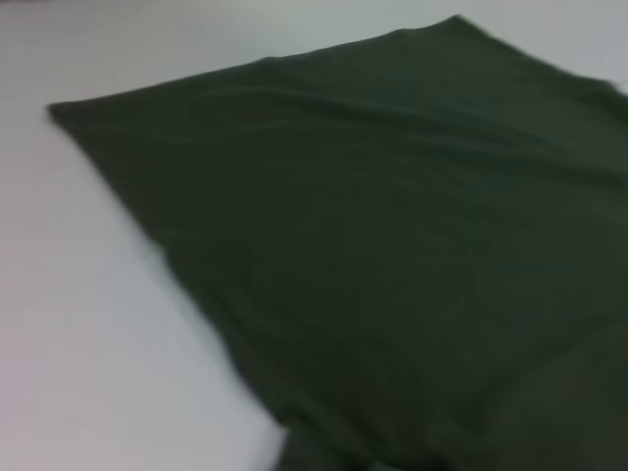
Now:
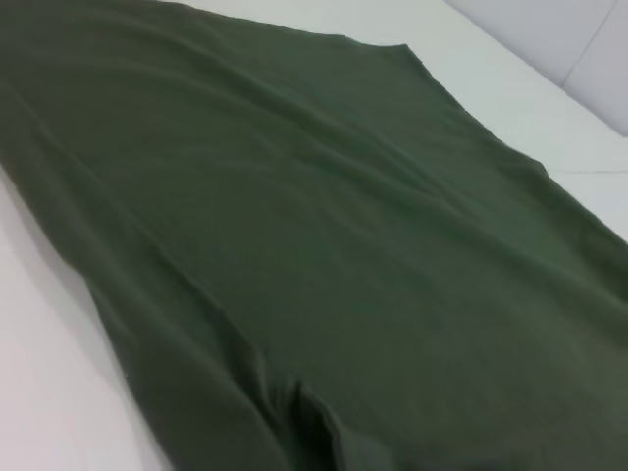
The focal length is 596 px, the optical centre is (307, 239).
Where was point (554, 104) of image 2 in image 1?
[610, 14]
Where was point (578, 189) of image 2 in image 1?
out of view
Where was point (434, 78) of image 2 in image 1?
[491, 35]
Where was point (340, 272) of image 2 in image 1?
[464, 228]
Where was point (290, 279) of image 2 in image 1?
[430, 244]
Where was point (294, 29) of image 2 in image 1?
[358, 41]
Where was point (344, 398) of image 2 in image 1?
[498, 314]
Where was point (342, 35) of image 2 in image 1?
[399, 29]
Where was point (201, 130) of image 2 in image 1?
[324, 156]
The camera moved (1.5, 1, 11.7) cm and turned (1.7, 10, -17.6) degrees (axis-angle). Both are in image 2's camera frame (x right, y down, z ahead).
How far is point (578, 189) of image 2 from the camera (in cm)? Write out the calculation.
Same point in image 1: out of view, so can't triangulate
Depth by eye ≈ 59.8 cm
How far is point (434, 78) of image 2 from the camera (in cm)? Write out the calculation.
Same point in image 1: (491, 35)
Lens distortion: small
Without the rotation = (491, 35) rotated by (-1.7, -10, 17.6) degrees = (429, 109)
Shift in y = 109 - 78 = 31 px
Pixels from centre = 109 - 239 = -130 px
Depth = (focal length * move down - pixels from centre * move ahead) / shift = (596 * 1 - (-130) * 11.7) / 31 = (596 - (-1521)) / 31 = 2117 / 31 = 68.3 cm
